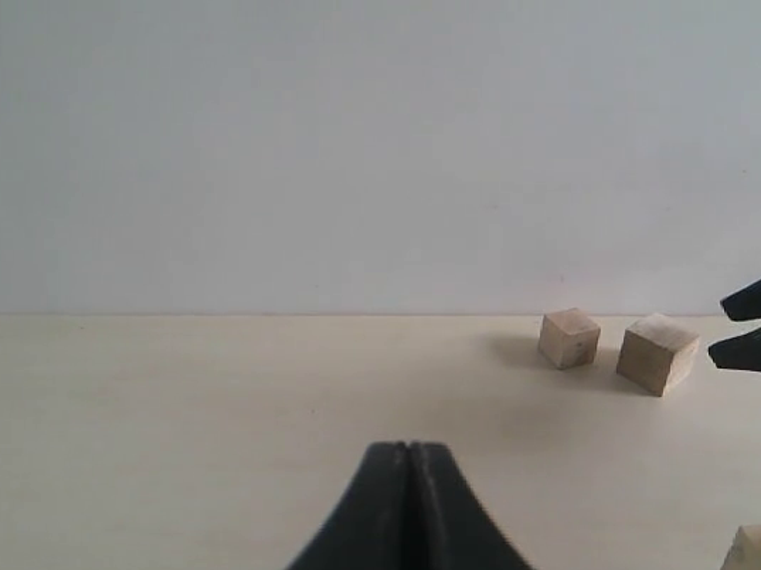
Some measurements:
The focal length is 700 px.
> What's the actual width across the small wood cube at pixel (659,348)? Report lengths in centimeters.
7.0 cm
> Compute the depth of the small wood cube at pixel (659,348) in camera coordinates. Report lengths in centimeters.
62.2 cm
